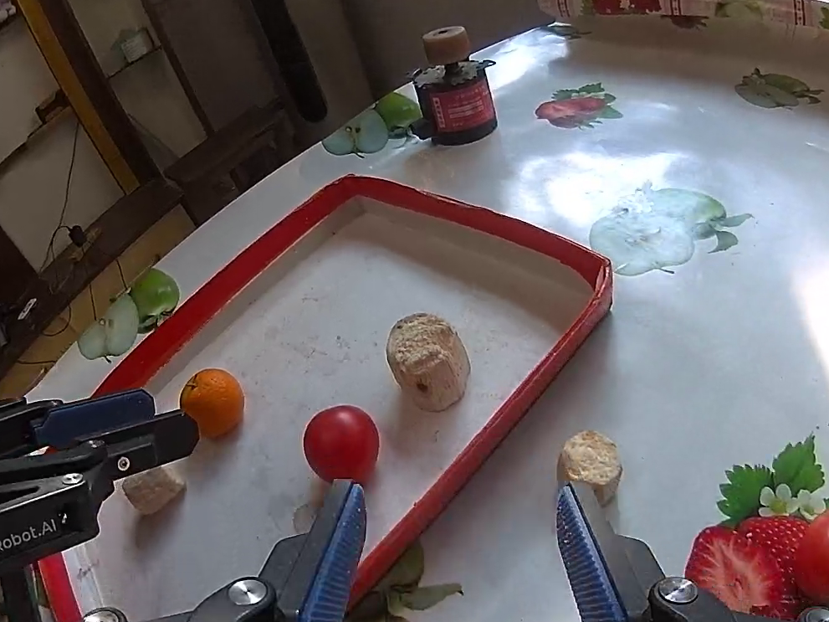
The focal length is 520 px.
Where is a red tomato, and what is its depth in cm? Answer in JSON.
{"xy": [340, 435], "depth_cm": 19.9}
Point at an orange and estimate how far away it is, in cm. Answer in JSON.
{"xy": [214, 398], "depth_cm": 23.3}
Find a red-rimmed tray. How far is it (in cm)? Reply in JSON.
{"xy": [367, 243], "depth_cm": 32.1}
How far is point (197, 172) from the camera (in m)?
1.35
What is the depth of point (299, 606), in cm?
7.5
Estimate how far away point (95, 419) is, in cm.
18.0
